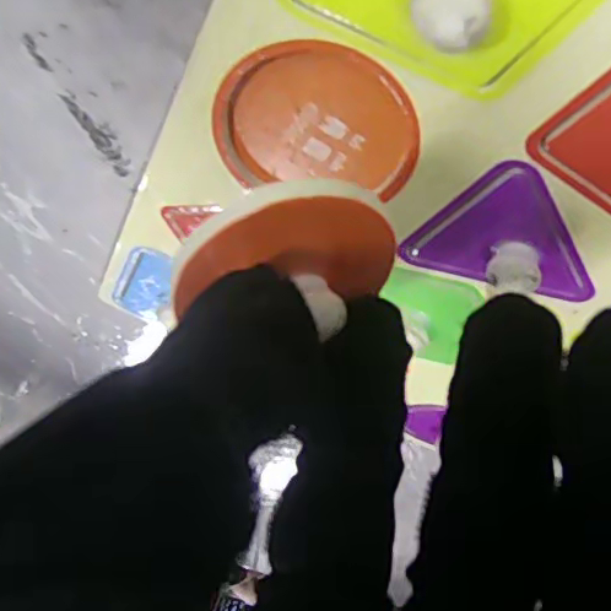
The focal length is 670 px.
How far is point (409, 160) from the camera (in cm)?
14.8
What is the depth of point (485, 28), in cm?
11.6
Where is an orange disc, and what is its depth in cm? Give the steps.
Location: (313, 109)
Endpoints: (214, 106), (417, 126)
Span in pixels = √((417 − 214)² + (126 − 106)²) = 204 px
Real span ≈ 4.6 cm
Depth = focal length × real span / span in pixels = 670 × 4.6 / 204 = 15.1 cm
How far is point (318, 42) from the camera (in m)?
0.13
